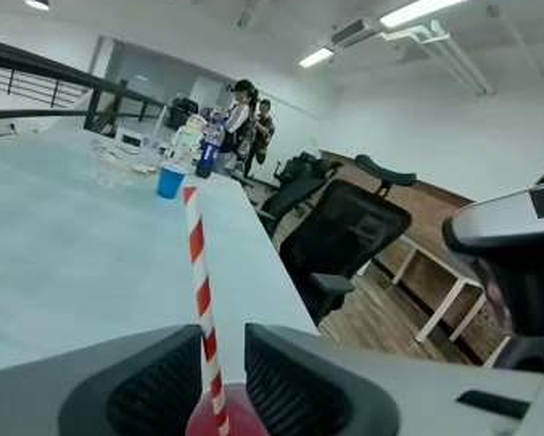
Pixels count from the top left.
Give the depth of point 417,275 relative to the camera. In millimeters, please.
3161 mm

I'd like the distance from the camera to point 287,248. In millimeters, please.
1466 mm

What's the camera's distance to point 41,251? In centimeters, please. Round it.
23 cm

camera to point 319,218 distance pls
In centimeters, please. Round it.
140 cm

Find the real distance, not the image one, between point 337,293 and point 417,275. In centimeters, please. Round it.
293 cm

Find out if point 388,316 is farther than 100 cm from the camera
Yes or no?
Yes

